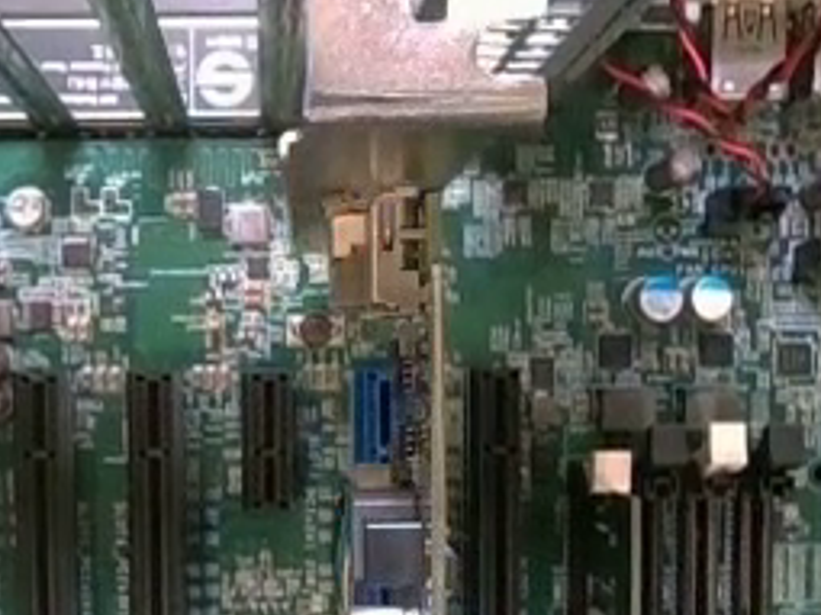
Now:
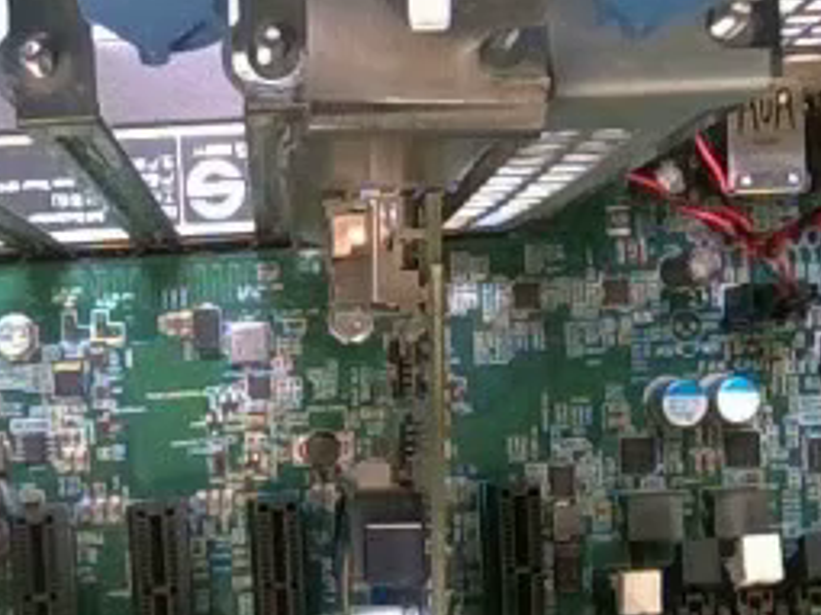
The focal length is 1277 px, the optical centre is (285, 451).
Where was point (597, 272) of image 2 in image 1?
[584, 174]
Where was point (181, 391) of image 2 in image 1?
[183, 269]
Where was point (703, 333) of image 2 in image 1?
[683, 237]
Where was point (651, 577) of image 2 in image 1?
[621, 458]
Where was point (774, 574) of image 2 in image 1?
[739, 461]
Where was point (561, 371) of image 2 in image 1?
[546, 267]
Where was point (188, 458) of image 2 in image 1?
[186, 333]
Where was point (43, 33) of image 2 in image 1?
out of view
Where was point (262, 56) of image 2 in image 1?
out of view
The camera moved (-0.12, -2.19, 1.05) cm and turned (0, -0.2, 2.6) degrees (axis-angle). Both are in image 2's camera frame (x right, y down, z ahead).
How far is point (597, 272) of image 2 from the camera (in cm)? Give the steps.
Same point in image 1: (584, 174)
Lens distortion: small
Corrected for the turn = (584, 174) rotated by (0, 0.2, -2.6) degrees = (576, 160)
Disparity in y = 160 - 272 = -112 px
Pixels from centre = 160 - 451 = -291 px
Depth = (focal length * move down - pixels from centre * move ahead) / disparity = (1277 * (-2.19) - (-291) * 1.05) / (-112) = (-2796.63 - (-305.55)) / (-112) = -2491.08 / (-112) = 22.2 cm
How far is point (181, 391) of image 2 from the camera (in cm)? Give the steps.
Same point in image 1: (183, 269)
Lens distortion: small
Corrected for the turn = (183, 269) rotated by (0, 0.2, -2.6) degrees = (179, 274)
Disparity in y = 274 - 391 = -117 px
Pixels from centre = 274 - 451 = -177 px
Depth = (focal length * move down - pixels from centre * move ahead) / disparity = (1277 * (-2.19) - (-177) * 1.05) / (-117) = (-2796.63 - (-185.85)) / (-117) = -2610.78 / (-117) = 22.3 cm
